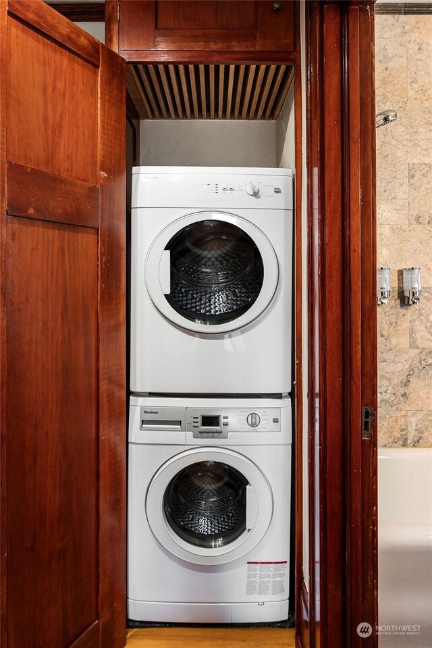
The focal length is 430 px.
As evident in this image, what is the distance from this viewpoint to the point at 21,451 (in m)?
1.19

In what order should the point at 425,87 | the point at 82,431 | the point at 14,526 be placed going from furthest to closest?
1. the point at 425,87
2. the point at 82,431
3. the point at 14,526

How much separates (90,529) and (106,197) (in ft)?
3.68

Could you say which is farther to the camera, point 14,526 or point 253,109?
point 253,109

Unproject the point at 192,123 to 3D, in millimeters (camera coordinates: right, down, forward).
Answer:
(-127, -1089, 2342)

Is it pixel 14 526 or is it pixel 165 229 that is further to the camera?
pixel 165 229

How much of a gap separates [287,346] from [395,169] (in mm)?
1155

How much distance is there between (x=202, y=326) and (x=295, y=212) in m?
0.56

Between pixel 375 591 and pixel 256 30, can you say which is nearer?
pixel 375 591

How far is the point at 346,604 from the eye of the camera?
4.05 feet

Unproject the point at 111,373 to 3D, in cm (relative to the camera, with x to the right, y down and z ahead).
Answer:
(-37, 18, 153)

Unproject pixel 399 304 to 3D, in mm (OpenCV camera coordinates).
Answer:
(932, -97, 2180)

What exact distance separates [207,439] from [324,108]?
1188mm

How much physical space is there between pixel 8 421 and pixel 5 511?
0.77ft

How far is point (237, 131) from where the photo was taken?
2.34 metres

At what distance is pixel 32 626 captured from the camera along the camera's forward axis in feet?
4.00

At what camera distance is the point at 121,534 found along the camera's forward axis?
159cm

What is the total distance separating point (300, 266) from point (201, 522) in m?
1.07

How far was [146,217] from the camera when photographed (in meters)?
1.65

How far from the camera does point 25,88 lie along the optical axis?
1188 millimetres

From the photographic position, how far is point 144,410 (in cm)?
166

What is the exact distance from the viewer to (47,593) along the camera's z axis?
4.17ft

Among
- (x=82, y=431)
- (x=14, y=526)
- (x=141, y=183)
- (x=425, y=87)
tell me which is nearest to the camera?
(x=14, y=526)
